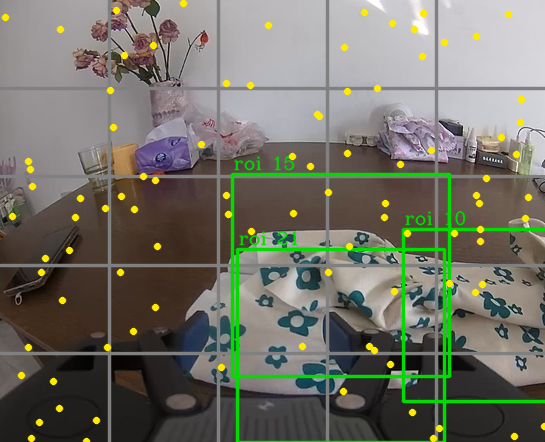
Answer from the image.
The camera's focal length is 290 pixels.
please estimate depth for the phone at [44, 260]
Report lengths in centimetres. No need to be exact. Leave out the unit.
31

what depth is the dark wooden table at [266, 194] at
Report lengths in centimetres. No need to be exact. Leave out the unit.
47

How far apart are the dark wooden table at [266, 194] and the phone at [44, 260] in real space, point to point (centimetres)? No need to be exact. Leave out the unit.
36

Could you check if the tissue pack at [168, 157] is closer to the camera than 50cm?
nope

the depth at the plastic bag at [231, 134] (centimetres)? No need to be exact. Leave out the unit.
77

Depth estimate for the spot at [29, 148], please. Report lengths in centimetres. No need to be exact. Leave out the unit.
124

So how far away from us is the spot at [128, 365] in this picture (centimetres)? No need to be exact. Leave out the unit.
8

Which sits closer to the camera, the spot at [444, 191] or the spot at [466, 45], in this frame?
spot at [444, 191]

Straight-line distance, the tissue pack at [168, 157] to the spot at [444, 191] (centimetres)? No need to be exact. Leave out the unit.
59

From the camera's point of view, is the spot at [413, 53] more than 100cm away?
nope

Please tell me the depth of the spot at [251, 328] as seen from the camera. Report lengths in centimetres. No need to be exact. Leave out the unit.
21

